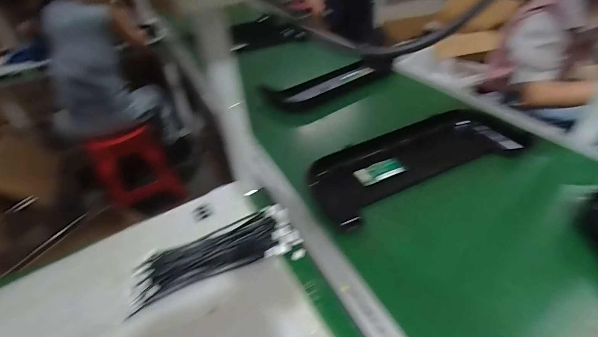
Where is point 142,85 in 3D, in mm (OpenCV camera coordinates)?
(-806, -424, 1562)

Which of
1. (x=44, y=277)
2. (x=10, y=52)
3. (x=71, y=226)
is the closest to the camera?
(x=44, y=277)

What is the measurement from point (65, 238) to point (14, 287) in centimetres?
64.5

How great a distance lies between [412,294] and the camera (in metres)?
0.546

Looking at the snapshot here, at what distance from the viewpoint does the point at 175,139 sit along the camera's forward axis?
6.948ft

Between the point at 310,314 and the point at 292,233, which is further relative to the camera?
the point at 292,233

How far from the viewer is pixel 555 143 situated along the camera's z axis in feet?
2.219

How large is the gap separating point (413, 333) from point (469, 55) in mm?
1669

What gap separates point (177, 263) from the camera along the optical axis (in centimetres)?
50.6

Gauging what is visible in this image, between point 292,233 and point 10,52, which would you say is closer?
point 292,233

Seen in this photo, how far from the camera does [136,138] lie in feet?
5.283

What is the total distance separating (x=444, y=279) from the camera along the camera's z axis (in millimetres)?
543

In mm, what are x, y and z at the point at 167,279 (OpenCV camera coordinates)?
(-212, 178, 490)

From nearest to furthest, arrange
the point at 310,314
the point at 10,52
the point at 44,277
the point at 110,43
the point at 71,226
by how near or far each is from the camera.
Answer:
the point at 310,314, the point at 44,277, the point at 71,226, the point at 110,43, the point at 10,52

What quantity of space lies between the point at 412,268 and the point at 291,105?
0.684m

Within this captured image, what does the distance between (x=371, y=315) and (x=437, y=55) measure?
1801mm

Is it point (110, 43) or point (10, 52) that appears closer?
point (110, 43)

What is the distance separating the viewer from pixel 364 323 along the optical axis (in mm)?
433

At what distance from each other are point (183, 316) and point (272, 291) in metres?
0.134

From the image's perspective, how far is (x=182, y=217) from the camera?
1.927 feet

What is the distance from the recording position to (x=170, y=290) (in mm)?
482

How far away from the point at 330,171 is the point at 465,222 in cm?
27.9

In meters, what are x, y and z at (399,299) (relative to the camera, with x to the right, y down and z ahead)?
(0.180, 0.235, 0.547)
